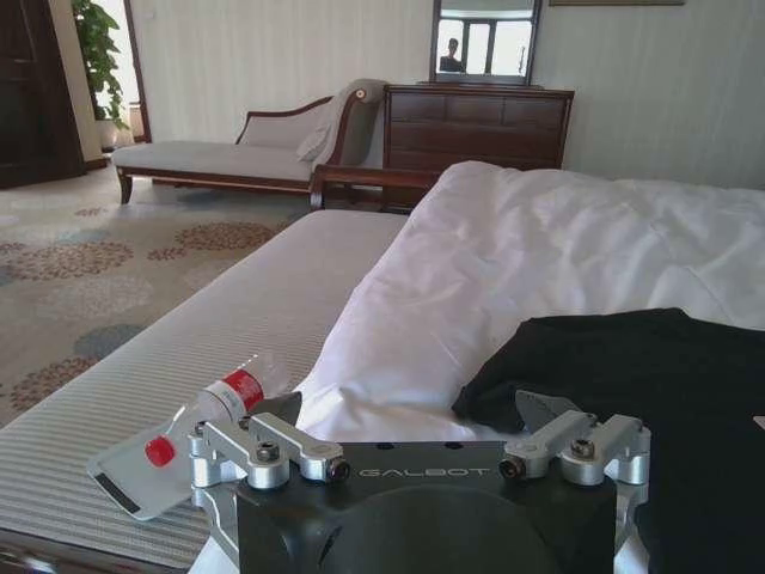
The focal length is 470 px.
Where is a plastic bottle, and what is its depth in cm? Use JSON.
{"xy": [232, 397], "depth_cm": 59.8}
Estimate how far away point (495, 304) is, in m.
0.60
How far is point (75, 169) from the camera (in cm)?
418.6
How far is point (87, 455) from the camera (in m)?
0.58
